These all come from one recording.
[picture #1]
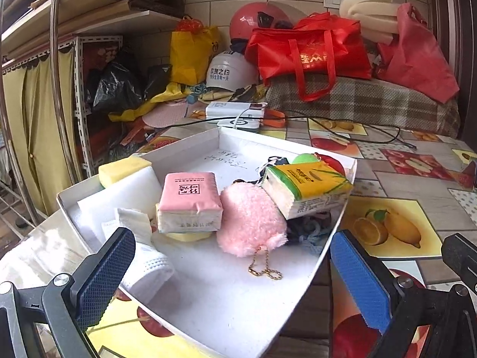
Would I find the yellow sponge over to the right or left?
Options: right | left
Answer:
left
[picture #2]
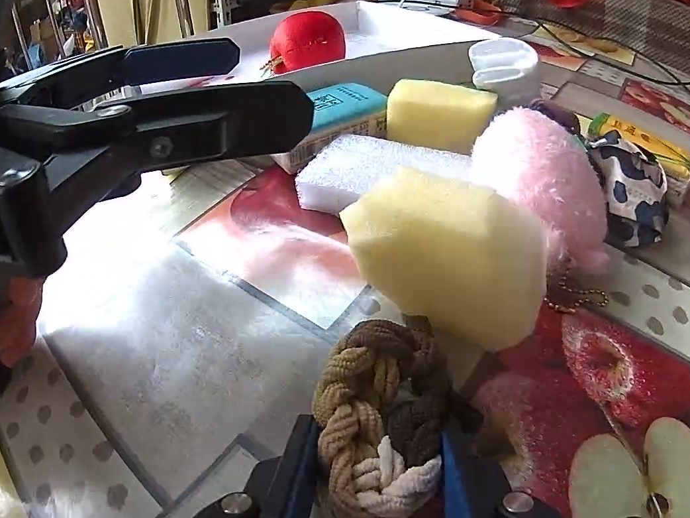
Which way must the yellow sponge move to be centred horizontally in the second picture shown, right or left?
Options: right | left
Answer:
left
